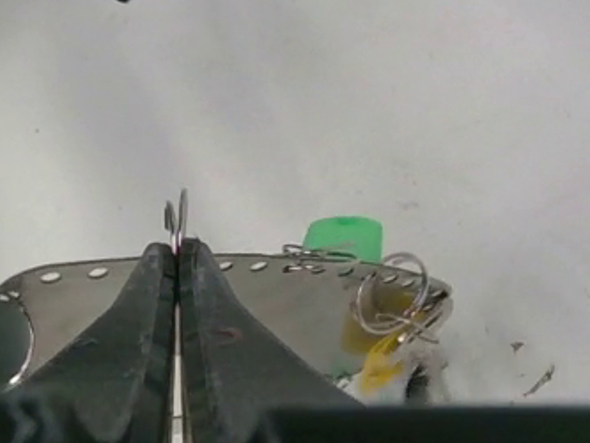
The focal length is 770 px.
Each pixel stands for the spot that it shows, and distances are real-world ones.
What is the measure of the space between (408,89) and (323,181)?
0.064 meters

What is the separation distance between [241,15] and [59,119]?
4.89 inches

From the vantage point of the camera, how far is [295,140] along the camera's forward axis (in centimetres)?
39.8

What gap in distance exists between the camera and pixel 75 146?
1.409ft

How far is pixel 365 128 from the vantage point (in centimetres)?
39.2

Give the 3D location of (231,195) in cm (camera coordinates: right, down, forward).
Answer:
(-3.4, -1.3, 39.5)

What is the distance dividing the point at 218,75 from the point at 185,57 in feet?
0.086

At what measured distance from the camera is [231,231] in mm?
387

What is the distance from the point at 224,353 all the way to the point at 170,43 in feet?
1.232

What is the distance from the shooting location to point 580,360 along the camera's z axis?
1.089ft

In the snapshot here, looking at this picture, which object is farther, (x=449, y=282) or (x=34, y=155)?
(x=34, y=155)

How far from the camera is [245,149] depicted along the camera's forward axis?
0.403m

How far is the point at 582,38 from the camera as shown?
15.10 inches

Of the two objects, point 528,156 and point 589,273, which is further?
point 528,156

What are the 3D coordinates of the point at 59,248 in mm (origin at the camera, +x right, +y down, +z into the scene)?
(-129, 15, 406)

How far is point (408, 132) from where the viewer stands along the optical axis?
0.386 meters

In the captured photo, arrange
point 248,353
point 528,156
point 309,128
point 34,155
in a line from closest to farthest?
point 248,353 → point 528,156 → point 309,128 → point 34,155

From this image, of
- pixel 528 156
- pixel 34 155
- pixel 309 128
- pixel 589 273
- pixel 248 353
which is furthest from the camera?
pixel 34 155

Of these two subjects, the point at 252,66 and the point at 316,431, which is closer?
the point at 316,431

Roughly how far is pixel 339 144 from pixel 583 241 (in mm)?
119

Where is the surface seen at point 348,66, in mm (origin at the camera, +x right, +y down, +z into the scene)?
(27, -82, 408)

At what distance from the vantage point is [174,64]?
1.427 feet
